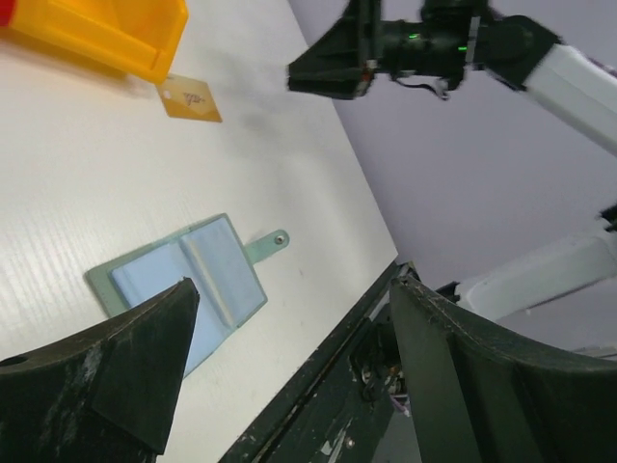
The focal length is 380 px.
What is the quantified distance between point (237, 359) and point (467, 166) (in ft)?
2.010

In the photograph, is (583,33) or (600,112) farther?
(583,33)

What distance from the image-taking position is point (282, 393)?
14.95 inches

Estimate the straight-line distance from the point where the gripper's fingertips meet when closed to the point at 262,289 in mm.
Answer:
262

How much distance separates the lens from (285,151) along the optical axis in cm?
55.9

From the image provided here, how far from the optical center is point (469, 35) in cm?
41.0

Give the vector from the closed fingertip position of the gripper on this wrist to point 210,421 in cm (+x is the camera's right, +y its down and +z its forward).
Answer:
(-7.3, 12.8, 14.8)

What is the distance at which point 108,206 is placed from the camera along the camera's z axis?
0.288m

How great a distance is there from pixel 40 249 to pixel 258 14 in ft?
1.901

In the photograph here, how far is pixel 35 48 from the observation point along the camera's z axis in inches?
11.10

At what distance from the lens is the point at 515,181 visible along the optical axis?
0.721 metres

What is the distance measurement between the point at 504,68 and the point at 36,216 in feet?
1.463

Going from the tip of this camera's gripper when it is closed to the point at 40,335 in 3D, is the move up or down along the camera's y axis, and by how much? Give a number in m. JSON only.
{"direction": "down", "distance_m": 0.040}

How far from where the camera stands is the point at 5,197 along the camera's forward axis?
23.1cm

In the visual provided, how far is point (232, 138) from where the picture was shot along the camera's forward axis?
0.458m

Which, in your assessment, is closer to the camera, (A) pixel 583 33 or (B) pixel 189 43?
(B) pixel 189 43

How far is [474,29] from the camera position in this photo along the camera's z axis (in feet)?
1.320

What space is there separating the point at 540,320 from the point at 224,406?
2.211 feet

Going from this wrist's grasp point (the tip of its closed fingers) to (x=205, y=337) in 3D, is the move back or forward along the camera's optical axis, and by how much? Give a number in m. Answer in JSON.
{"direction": "forward", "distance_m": 0.160}

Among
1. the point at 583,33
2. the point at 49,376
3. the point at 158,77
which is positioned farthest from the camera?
the point at 583,33

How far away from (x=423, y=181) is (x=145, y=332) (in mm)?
766

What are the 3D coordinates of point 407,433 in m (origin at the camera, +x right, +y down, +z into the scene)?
(0.146, 0.298, 0.566)

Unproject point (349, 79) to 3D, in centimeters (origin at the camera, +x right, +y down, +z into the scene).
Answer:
(4.2, -17.1, 41.2)

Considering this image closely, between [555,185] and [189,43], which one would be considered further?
[555,185]

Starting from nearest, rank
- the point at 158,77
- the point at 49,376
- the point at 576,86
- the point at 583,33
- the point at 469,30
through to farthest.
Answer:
the point at 49,376
the point at 158,77
the point at 576,86
the point at 469,30
the point at 583,33

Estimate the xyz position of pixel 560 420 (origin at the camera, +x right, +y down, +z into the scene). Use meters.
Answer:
(0.036, 0.026, 0.053)

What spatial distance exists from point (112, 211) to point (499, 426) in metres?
0.295
